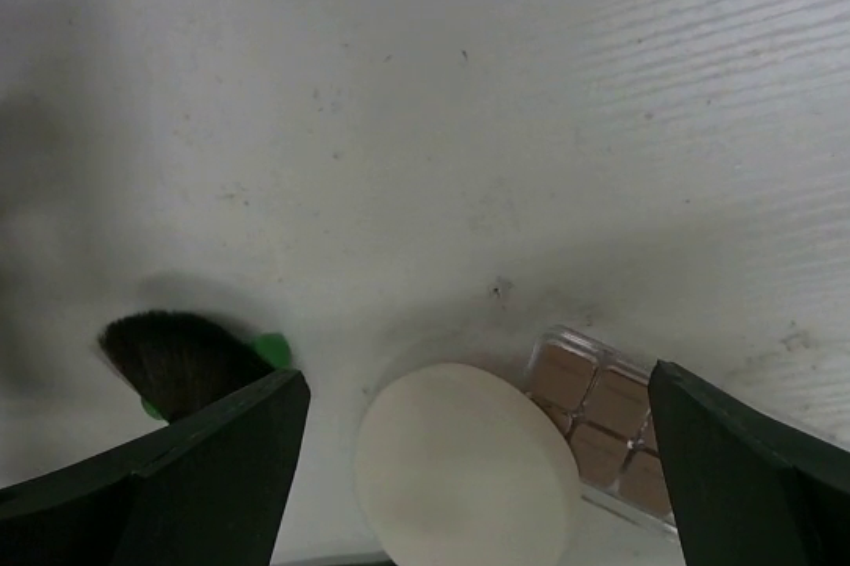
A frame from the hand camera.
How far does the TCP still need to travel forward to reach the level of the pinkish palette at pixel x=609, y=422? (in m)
0.020 meters
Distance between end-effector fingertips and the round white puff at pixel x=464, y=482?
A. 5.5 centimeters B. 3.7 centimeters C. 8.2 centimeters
C
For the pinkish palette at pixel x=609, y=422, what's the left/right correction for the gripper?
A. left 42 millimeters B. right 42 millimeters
B
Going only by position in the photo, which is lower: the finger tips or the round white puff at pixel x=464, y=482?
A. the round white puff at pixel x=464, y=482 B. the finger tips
A
